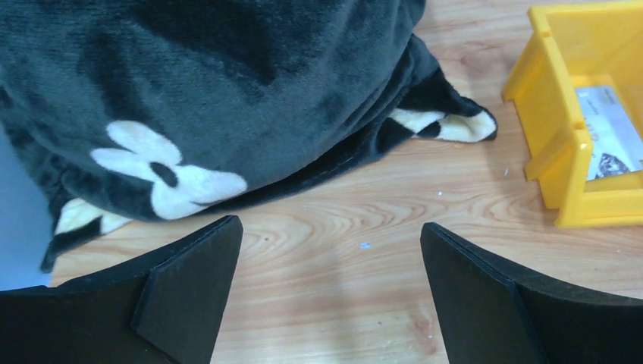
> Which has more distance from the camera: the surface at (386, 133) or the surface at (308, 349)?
surface at (386, 133)
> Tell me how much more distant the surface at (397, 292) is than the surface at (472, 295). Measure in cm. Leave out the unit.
16.3
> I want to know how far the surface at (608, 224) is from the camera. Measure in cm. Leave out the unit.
23.8
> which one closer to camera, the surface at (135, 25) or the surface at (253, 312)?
surface at (135, 25)
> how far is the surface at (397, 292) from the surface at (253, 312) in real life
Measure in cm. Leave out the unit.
11.7
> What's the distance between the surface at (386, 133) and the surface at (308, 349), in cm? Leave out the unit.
19.3
